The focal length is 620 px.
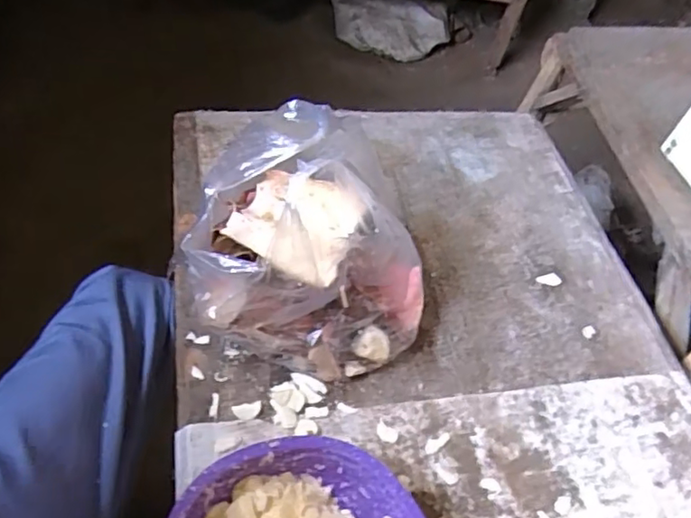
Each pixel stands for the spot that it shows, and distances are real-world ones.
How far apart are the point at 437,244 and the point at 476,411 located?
8.53 inches

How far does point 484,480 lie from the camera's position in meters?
0.603

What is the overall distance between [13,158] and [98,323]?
1152 millimetres

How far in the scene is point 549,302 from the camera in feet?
2.438

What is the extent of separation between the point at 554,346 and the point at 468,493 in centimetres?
20.3

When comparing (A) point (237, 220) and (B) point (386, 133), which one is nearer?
(A) point (237, 220)

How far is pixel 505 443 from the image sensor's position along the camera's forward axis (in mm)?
630

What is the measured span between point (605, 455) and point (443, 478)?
0.170 metres

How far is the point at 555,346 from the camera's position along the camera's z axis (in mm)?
706

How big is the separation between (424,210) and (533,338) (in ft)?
0.688

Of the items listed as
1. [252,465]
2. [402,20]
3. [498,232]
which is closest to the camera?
[252,465]

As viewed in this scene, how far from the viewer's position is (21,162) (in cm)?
155.0

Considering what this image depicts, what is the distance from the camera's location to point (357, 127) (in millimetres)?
622

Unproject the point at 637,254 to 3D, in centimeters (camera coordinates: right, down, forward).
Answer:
(66.3, -1.3, 147.2)

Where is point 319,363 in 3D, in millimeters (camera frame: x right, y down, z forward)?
(-27, 103, 615)

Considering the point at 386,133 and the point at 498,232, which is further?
the point at 386,133

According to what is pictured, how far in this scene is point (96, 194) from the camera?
61.45 inches

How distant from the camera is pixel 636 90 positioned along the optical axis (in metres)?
1.002

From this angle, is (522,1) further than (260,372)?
Yes

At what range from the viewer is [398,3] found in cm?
196.4

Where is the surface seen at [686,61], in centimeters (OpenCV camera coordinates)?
(54.9, -32.0, 103.9)

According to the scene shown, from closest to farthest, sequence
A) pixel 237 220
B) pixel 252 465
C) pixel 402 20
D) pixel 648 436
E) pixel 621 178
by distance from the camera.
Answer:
pixel 252 465, pixel 237 220, pixel 648 436, pixel 621 178, pixel 402 20

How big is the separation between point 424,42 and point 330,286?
1.682 metres
